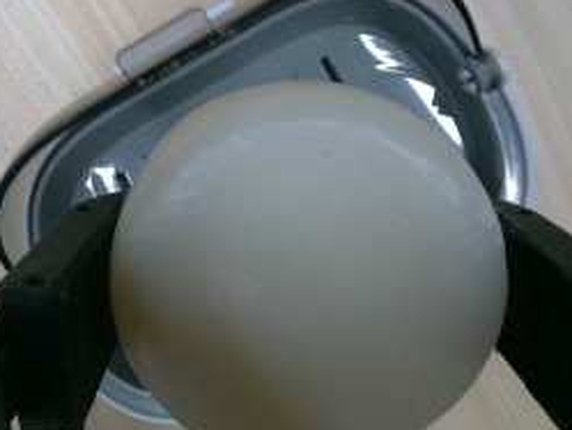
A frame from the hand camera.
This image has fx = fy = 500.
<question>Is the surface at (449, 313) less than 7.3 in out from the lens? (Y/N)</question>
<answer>Y</answer>
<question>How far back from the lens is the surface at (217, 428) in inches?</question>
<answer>About 3.3 in</answer>
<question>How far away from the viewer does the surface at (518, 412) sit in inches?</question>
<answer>About 8.2 in</answer>
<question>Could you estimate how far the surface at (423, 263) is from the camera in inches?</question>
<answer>About 3.0 in</answer>
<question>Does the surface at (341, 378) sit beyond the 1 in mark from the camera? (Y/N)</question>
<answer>Y</answer>
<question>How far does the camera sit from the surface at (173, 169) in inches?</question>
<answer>About 2.8 in</answer>
